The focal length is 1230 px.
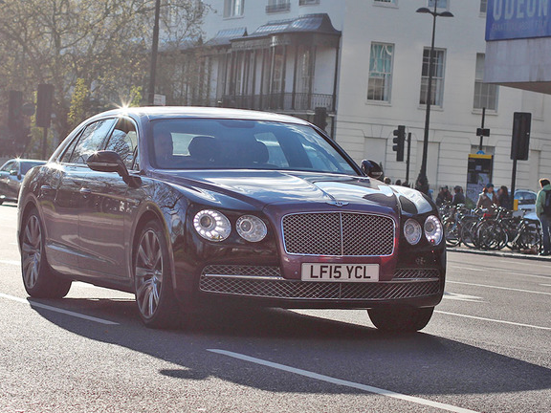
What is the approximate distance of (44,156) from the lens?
166 ft

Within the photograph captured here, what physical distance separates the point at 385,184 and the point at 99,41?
2124 inches

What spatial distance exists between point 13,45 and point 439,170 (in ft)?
75.2

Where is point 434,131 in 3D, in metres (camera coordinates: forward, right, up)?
(55.02, 7.12, 3.36)

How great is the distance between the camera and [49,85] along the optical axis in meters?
43.7

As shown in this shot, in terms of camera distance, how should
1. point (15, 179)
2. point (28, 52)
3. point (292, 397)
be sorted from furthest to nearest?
point (28, 52)
point (15, 179)
point (292, 397)

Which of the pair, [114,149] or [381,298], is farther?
[114,149]

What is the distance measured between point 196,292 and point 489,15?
26473 millimetres

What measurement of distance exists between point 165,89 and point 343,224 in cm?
5197

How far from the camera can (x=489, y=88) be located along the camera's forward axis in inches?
2184

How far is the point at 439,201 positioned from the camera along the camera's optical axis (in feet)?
136

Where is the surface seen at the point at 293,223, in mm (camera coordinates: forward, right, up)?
(8149, 117, -111)

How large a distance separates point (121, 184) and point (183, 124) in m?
0.74

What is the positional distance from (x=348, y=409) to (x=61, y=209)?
521 cm

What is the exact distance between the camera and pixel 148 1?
5983 centimetres

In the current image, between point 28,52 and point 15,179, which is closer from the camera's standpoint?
point 15,179

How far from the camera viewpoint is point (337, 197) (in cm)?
842

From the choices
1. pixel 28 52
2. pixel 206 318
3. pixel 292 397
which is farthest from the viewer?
pixel 28 52

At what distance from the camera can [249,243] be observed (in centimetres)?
809

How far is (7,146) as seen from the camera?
2622 inches

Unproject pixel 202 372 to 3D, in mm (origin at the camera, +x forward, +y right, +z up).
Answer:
(6759, -403, -913)

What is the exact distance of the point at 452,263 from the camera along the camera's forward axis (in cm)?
2291

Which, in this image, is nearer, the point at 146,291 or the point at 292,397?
the point at 292,397
